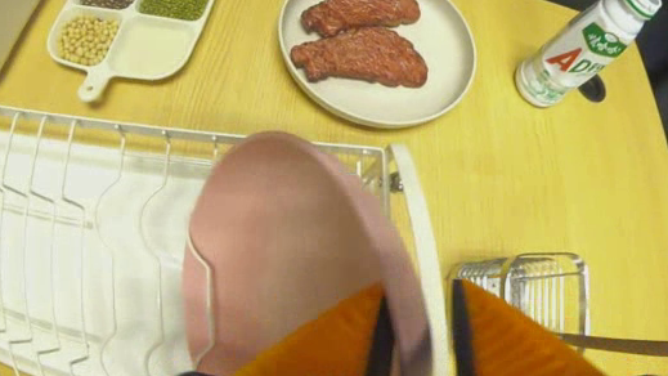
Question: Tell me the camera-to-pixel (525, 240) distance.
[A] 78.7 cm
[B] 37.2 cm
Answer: [B] 37.2 cm

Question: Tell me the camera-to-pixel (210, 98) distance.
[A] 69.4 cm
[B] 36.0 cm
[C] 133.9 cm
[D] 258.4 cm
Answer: [B] 36.0 cm

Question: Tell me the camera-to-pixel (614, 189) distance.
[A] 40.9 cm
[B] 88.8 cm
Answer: [A] 40.9 cm

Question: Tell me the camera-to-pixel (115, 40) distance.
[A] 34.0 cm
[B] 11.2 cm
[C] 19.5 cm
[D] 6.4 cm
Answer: [A] 34.0 cm

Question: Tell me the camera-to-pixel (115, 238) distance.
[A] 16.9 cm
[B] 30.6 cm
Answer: [B] 30.6 cm

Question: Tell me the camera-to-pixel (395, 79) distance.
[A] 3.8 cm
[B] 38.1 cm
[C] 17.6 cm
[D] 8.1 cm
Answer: [B] 38.1 cm

